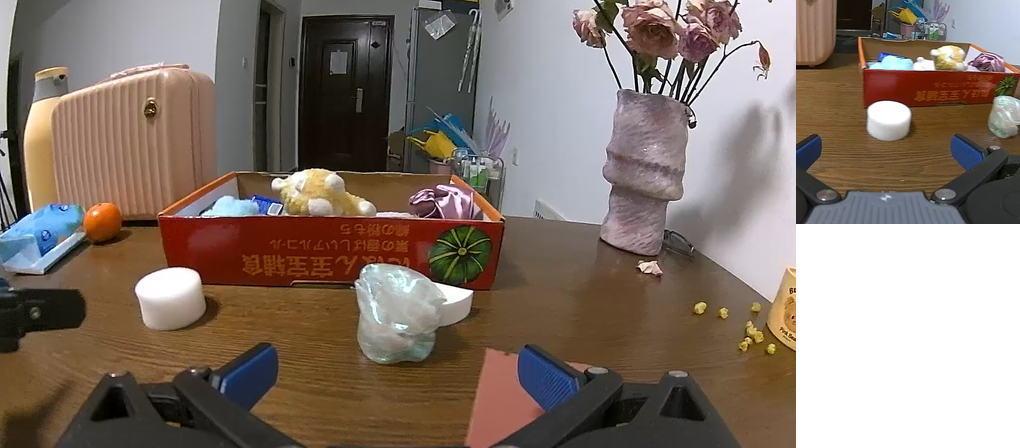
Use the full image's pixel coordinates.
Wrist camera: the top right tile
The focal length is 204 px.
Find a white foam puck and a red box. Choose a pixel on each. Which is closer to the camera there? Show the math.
White foam puck: at (888, 120), depth ≈ 26.2 cm
Red box: at (939, 92), depth ≈ 34.5 cm
Compare the depths: 26.2 < 34.5
Answer: white foam puck
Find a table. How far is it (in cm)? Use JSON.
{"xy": [806, 117], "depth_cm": 30.3}
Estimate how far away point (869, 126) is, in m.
0.28
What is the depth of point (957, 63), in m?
0.33
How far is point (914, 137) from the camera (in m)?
0.28
